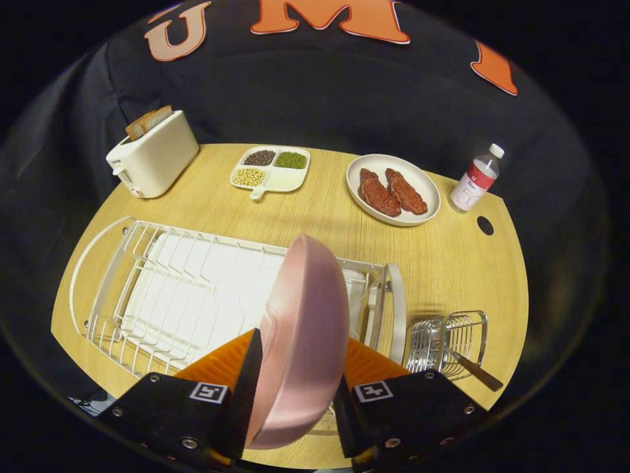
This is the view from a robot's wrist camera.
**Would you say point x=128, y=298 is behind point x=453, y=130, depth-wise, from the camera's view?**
nope

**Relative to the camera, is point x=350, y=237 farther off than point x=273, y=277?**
yep

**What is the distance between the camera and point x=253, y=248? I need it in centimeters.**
30.5 centimeters

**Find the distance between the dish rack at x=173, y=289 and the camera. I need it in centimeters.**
26.9 centimeters

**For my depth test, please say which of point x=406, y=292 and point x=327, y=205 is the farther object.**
point x=327, y=205

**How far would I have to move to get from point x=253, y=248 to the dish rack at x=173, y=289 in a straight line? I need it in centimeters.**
14.9 centimeters

